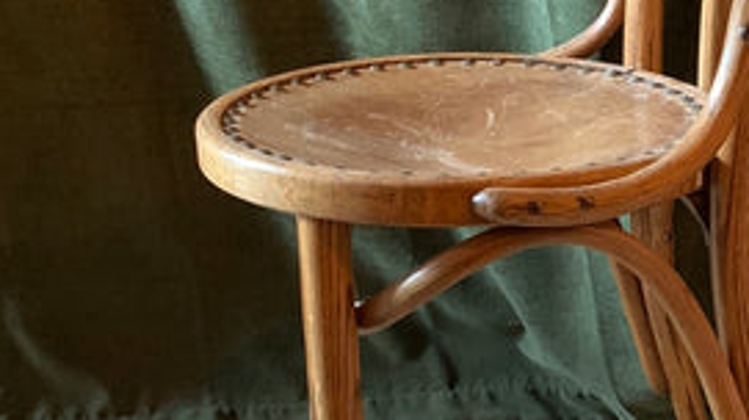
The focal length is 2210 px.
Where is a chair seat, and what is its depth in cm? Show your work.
Position in the image: (435, 131)
Edge pixels: (203, 153), (700, 103)
Size in the image = sqrt((700 - 203)^2 + (153 - 103)^2) = 500 px
Real size: about 36.1 cm
Distance = focal length * real size / size in the image = 2210 * 36.1 / 500 = 159.6 cm
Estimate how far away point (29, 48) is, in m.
2.019
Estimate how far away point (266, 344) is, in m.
2.119
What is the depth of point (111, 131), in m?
2.049
